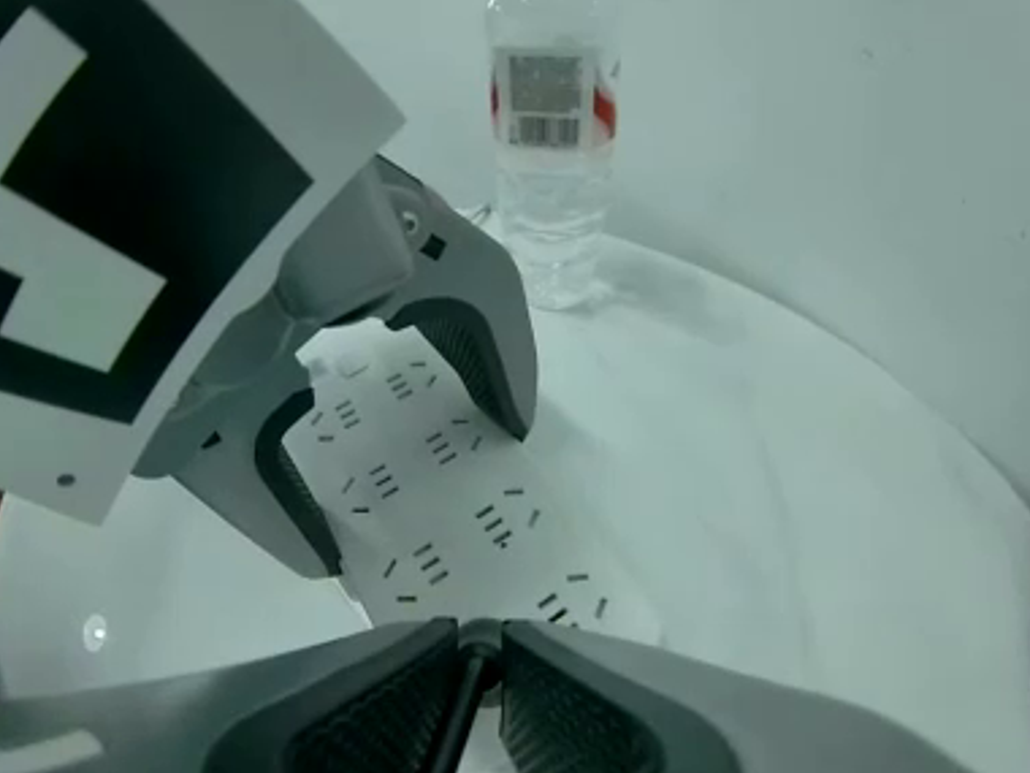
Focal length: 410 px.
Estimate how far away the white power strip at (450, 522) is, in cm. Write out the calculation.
True size ≈ 9.4 cm
Edges: (364, 607), (525, 450)
Apparent size = √((525 − 364)² + (607 − 450)²) = 225 px
Distance = focal length × true size / apparent size = 410 × 9.4 / 225 = 17.1 cm
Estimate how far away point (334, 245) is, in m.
0.091
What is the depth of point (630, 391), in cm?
22.6
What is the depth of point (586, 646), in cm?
7.1
